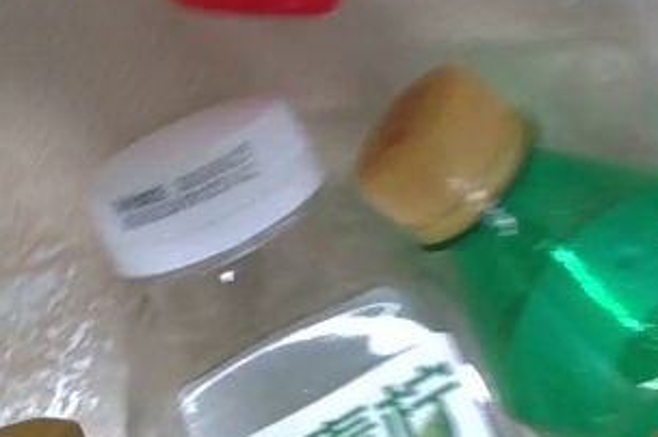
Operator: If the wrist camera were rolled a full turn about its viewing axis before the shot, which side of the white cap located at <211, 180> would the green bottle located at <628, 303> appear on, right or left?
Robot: Right
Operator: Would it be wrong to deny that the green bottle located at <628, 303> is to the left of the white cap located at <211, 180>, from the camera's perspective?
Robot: No
